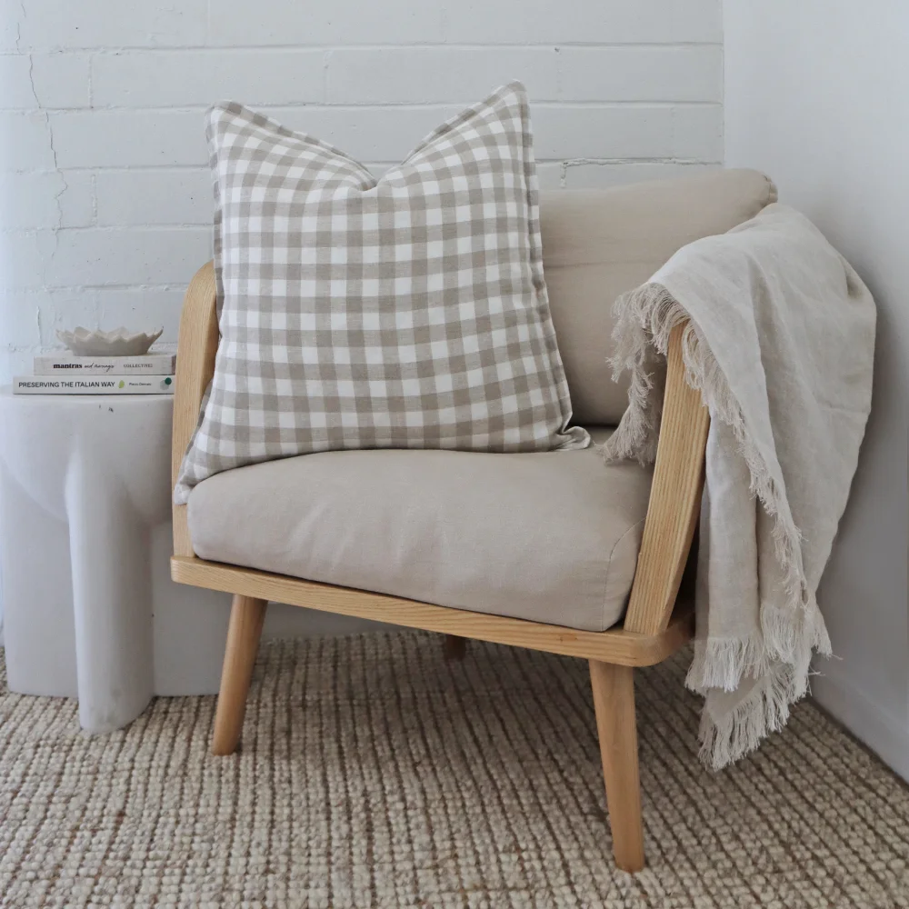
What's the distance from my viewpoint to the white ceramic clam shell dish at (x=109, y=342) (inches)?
87.1 inches

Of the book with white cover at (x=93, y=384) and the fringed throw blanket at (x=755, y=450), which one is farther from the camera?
the book with white cover

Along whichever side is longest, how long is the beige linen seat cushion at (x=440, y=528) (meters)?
0.559 meters

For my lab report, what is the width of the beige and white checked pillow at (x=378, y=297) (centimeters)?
44.5 centimeters

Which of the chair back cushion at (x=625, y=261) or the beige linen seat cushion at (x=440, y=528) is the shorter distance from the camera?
the beige linen seat cushion

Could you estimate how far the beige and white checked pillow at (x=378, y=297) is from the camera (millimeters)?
1931 millimeters

